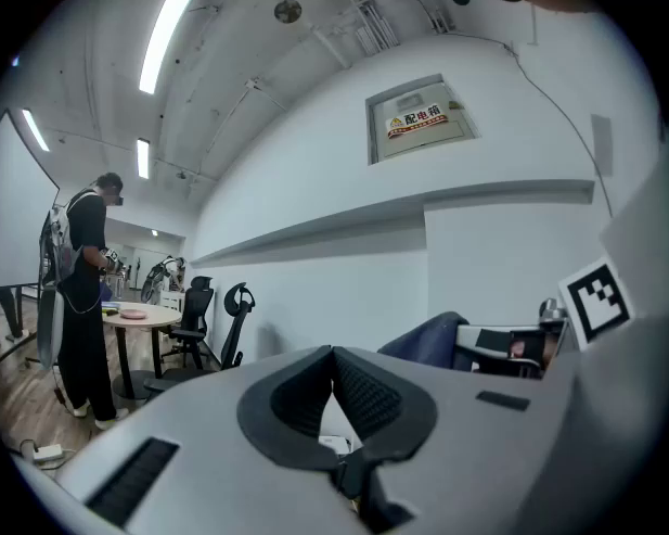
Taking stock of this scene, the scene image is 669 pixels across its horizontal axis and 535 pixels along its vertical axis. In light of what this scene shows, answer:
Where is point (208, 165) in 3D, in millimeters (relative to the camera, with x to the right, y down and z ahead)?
(-2212, -1802, 2166)

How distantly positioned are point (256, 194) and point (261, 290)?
815mm

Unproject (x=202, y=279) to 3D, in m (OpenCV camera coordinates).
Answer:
(-1.689, 0.157, 1.749)

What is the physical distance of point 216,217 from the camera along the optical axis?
2038 mm

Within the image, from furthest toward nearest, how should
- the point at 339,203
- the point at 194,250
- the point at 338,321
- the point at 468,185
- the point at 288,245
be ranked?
the point at 194,250 > the point at 288,245 > the point at 338,321 > the point at 339,203 > the point at 468,185

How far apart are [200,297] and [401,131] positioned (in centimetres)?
250.5

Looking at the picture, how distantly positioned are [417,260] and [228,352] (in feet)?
3.123

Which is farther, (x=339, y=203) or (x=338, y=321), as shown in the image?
(x=338, y=321)

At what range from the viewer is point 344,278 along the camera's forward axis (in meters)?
0.823

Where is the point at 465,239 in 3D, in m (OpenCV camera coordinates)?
(0.412, -0.087, 0.432)

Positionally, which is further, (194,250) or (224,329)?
(194,250)

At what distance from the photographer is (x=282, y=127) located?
1275 mm

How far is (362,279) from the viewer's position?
2.500 ft

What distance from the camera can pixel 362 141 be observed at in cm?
66.4

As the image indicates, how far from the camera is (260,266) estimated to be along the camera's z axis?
52.22 inches

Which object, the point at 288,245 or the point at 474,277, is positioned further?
the point at 288,245

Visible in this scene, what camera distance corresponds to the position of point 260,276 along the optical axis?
1.307 m

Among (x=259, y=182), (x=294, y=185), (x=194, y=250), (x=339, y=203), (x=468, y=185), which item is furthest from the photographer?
(x=194, y=250)

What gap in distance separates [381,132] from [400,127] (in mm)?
101

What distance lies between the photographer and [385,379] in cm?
6.7

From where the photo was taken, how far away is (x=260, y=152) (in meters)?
1.445

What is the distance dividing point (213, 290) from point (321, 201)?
2106 mm

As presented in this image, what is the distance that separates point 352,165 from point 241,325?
911 mm
